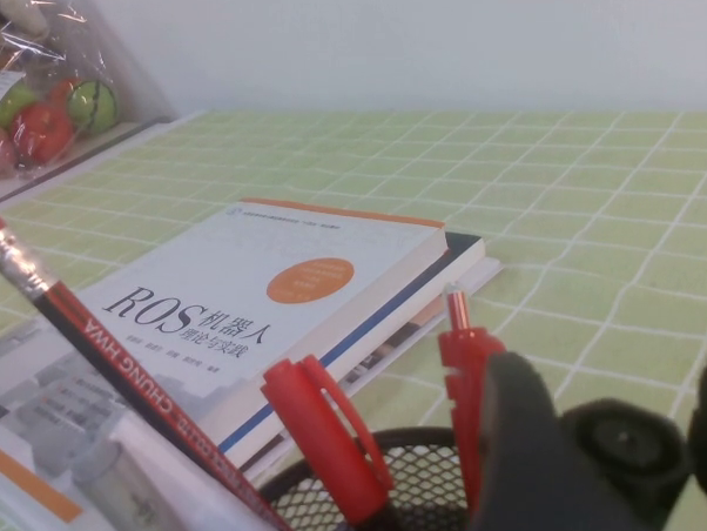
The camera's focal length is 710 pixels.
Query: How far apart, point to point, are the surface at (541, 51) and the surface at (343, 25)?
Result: 22.6 cm.
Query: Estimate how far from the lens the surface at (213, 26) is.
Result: 89.8 cm.
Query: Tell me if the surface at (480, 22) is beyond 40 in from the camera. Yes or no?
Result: No.
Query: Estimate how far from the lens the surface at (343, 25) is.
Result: 77.7 cm.
